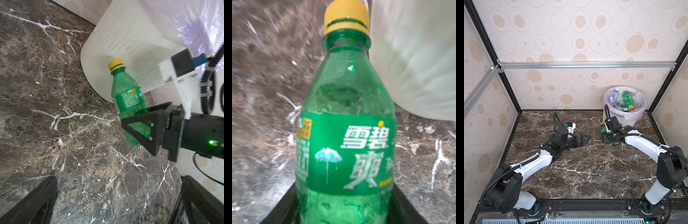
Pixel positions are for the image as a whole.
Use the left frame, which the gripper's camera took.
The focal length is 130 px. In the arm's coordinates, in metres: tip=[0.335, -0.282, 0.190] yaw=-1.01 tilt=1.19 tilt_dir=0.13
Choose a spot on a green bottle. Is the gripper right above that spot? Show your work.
Green bottle: at (125, 97)
Going straight down, the gripper lands at: (36, 188)
Offset right in the picture ≈ 0.066 m
Offset up in the picture ≈ 0.135 m
Picture right, in the arm's axes = (cos(yaw), sin(yaw)) = (cos(-1.01), sin(-1.01)) = (0.532, -0.847)
Picture up, in the arm's axes = (-sin(yaw), cos(yaw)) = (0.847, 0.532)
Move = offset right × picture right + offset up × picture up = 0.066 × (0.532, -0.847) + 0.135 × (0.847, 0.532) = (0.149, 0.016) m
Target = tip + move = (0.335, -0.282) + (0.149, 0.016) = (0.484, -0.266) m
Length of the move = √(0.149² + 0.016²) = 0.150 m
Lined up (within 0.02 m)? 0.150 ≥ 0.02, so no
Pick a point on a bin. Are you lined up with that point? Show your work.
Bin: at (125, 35)
Going straight down, the gripper lands at: (36, 188)
Offset right in the picture ≈ 0.037 m
Offset up in the picture ≈ 0.247 m
Picture right, in the arm's axes = (cos(yaw), sin(yaw)) = (cos(-1.01), sin(-1.01)) = (0.532, -0.847)
Picture up, in the arm's axes = (-sin(yaw), cos(yaw)) = (0.847, 0.532)
Move = offset right × picture right + offset up × picture up = 0.037 × (0.532, -0.847) + 0.247 × (0.847, 0.532) = (0.229, 0.100) m
Target = tip + move = (0.335, -0.282) + (0.229, 0.100) = (0.564, -0.182) m
Length of the move = √(0.229² + 0.100²) = 0.250 m
Lined up (within 0.02 m)? 0.250 ≥ 0.02, so no
